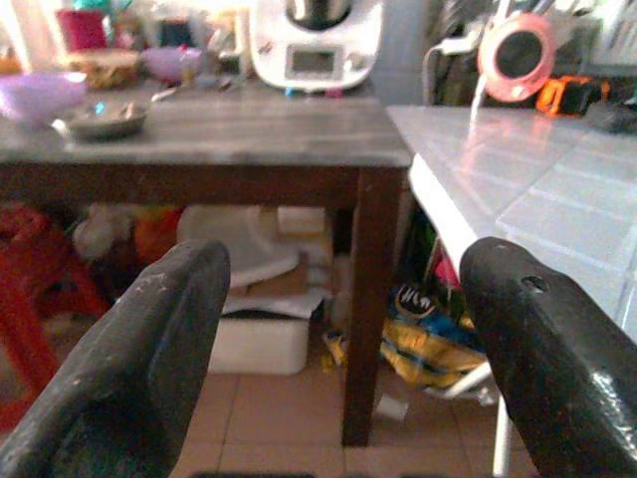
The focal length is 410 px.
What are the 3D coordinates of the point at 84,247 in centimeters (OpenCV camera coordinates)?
(-66.2, 2.2, 111.3)

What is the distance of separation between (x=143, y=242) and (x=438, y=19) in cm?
96.2

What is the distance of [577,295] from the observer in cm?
7.1

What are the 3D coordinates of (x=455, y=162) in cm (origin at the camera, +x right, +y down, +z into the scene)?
(16.5, -9.6, 50.3)

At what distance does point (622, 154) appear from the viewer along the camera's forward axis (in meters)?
0.55

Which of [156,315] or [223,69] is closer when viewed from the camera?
[156,315]

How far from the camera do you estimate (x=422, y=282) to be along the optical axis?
1076 mm

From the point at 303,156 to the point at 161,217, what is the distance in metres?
0.77

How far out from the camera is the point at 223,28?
3.303 feet

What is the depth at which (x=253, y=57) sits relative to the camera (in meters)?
0.85

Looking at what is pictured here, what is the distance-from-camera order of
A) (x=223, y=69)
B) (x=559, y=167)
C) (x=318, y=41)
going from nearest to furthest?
(x=559, y=167) → (x=318, y=41) → (x=223, y=69)

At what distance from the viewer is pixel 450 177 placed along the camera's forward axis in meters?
0.46

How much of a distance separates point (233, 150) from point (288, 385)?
0.69 metres

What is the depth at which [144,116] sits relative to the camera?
59.3 cm

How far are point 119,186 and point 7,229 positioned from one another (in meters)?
0.49

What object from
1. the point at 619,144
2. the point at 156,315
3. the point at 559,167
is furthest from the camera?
the point at 619,144

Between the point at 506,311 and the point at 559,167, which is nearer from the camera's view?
the point at 506,311

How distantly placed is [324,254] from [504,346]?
1010 mm

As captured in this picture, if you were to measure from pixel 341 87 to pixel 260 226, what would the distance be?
470 mm

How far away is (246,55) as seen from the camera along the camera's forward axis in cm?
102.5

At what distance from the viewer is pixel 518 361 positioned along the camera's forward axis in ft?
0.24

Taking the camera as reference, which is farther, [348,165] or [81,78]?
[81,78]

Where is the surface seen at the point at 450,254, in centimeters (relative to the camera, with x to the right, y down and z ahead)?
(11.8, 1.4, 37.6)
